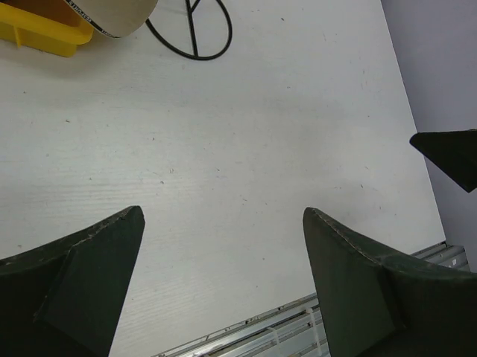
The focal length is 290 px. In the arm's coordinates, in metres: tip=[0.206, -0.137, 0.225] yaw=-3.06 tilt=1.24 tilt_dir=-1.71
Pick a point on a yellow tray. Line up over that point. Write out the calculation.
Yellow tray: pixel (45, 25)
Spot straight below the gripper: (125, 242)
Offset right in the picture ≈ -0.106 m
Offset up in the picture ≈ 0.187 m
Picture right, in the arm's axes = (cos(yaw), sin(yaw)) = (cos(-3.06), sin(-3.06)) = (-0.997, -0.082)
Picture up, in the arm's axes = (-sin(yaw), cos(yaw)) = (0.082, -0.997)
Move = offset right × picture right + offset up × picture up = -0.106 × (-0.997, -0.082) + 0.187 × (0.082, -0.997) = (0.121, -0.178) m
Goal = tip + move = (0.206, -0.137) + (0.121, -0.178) = (0.327, -0.315) m
Distance to move = √(0.121² + (-0.178)²) = 0.215 m
Lined up before the move (within 0.02 m)? 0.215 ≥ 0.02, so no
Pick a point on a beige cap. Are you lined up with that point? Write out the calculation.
Beige cap: pixel (115, 18)
Spot straight below the gripper: (125, 242)
Offset right in the picture ≈ -0.051 m
Offset up in the picture ≈ 0.212 m
Picture right, in the arm's axes = (cos(yaw), sin(yaw)) = (cos(-3.06), sin(-3.06)) = (-0.997, -0.082)
Picture up, in the arm's axes = (-sin(yaw), cos(yaw)) = (0.082, -0.997)
Move = offset right × picture right + offset up × picture up = -0.051 × (-0.997, -0.082) + 0.212 × (0.082, -0.997) = (0.068, -0.207) m
Goal = tip + move = (0.206, -0.137) + (0.068, -0.207) = (0.274, -0.344) m
Distance to move = √(0.068² + (-0.207)²) = 0.218 m
Lined up (within 0.02 m)? 0.218 ≥ 0.02, so no
